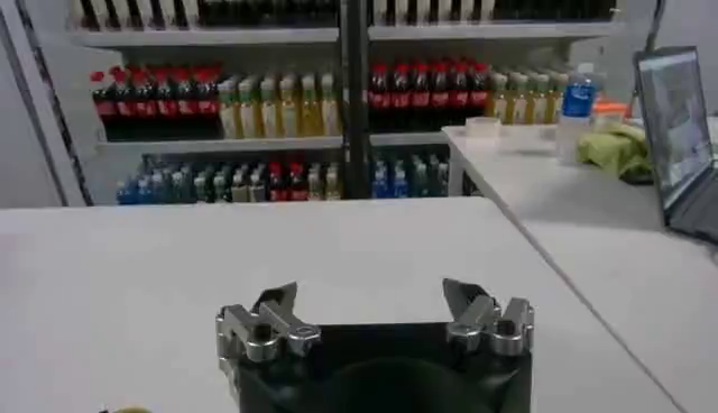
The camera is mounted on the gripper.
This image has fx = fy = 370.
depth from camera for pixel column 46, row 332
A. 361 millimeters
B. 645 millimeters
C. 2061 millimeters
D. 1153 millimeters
A. 361 millimeters
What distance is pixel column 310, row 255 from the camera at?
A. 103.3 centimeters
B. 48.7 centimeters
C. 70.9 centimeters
B. 48.7 centimeters
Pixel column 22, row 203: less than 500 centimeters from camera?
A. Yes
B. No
A. Yes
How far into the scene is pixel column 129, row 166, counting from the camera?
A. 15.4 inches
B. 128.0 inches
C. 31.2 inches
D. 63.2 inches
D. 63.2 inches
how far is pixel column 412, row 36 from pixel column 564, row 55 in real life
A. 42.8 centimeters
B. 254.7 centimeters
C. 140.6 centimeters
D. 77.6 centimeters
D. 77.6 centimeters
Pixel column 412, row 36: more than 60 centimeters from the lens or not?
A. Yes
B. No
A. Yes
